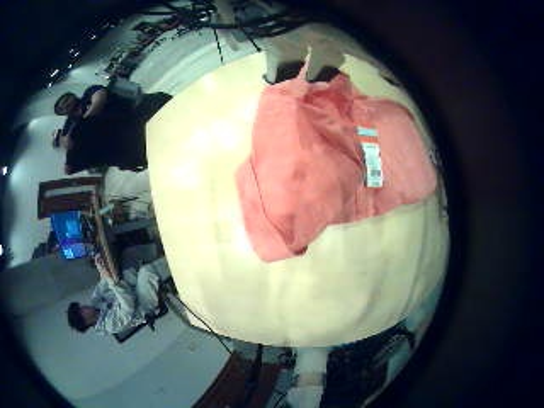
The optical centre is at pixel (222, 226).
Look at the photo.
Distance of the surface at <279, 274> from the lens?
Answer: 220 millimetres
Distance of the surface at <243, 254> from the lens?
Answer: 248 millimetres
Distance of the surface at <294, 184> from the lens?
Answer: 167 millimetres
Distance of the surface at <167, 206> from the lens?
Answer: 331 millimetres
